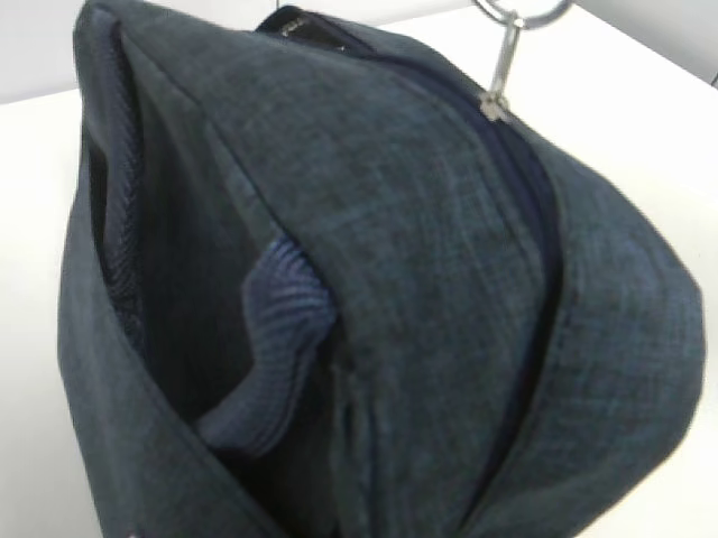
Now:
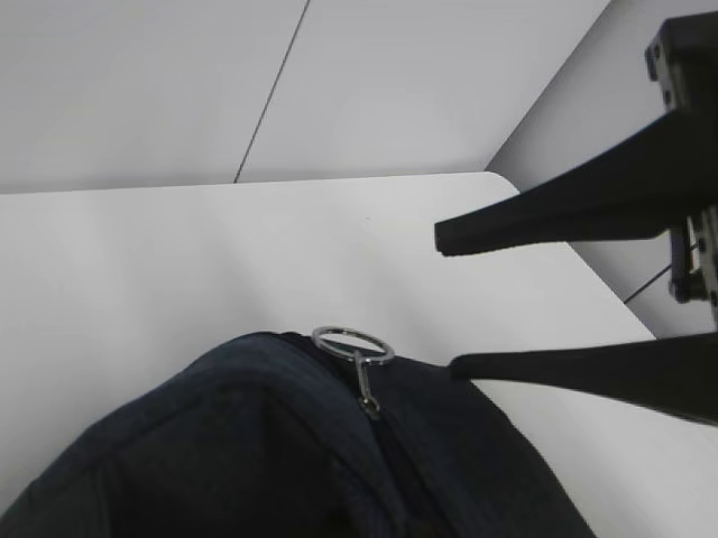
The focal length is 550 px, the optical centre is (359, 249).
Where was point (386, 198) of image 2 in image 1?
[440, 37]
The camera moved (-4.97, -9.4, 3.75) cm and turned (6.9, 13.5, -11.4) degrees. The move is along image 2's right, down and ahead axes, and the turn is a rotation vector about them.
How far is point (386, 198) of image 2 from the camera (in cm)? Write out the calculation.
In image 1: (440, 37)
Lens distortion: small
With the camera's turn undone = (440, 37) rotated by (-6.9, -13.5, 11.4) degrees = (342, 119)
Disparity in y = 119 − 198 = -79 px
Pixels from centre = 119 − 249 = -130 px
Depth = (focal length × move down − pixels from centre × move ahead) ÷ disparity = (550 × (-9.4) − (-130) × 3.75) ÷ (-79) = (-5170 − (-487.5)) ÷ (-79) = -4682.5 ÷ (-79) = 59.3 cm
